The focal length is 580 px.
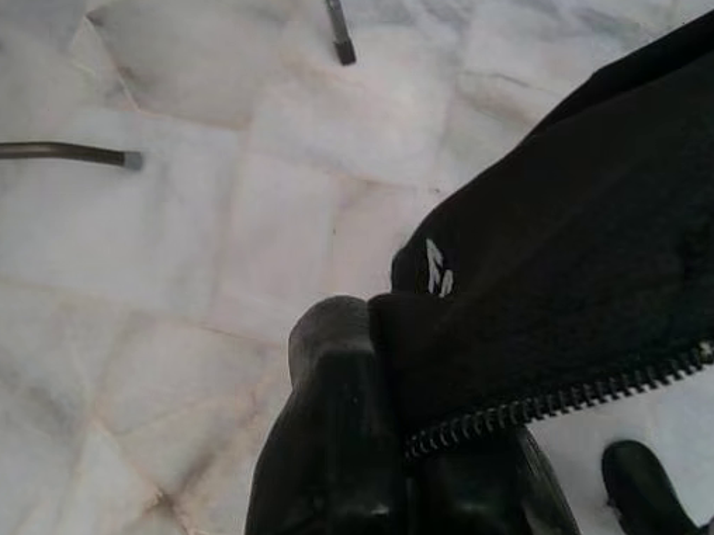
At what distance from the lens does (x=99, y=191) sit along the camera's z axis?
0.770m

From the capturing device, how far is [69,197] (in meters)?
0.771

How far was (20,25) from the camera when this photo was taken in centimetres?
84.6

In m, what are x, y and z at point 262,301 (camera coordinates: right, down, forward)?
(-0.122, 0.044, 0.718)

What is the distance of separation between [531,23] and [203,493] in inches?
31.30

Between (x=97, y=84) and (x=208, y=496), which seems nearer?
(x=208, y=496)

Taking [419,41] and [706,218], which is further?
[419,41]

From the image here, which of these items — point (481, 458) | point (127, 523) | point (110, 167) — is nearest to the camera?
point (481, 458)

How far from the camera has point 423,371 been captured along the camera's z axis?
0.067m

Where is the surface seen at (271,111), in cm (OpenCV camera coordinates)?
(-12.2, -22.0, 80.0)

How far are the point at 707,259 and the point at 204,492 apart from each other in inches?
27.24

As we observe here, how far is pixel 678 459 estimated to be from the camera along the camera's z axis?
70.0cm

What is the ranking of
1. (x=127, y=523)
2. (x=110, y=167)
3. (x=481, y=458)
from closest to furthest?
1. (x=481, y=458)
2. (x=127, y=523)
3. (x=110, y=167)

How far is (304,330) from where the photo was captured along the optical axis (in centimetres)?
9.3

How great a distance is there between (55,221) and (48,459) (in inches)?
12.46

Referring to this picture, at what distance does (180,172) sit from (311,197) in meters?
0.187

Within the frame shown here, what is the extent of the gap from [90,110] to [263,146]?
266 millimetres

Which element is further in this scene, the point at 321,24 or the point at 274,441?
the point at 321,24

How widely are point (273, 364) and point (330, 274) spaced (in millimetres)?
135

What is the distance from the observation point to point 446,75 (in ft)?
2.696

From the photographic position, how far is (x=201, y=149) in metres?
0.783

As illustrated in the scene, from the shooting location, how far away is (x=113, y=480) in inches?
25.98

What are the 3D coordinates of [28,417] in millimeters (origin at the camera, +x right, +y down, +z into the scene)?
(-406, 186, 675)
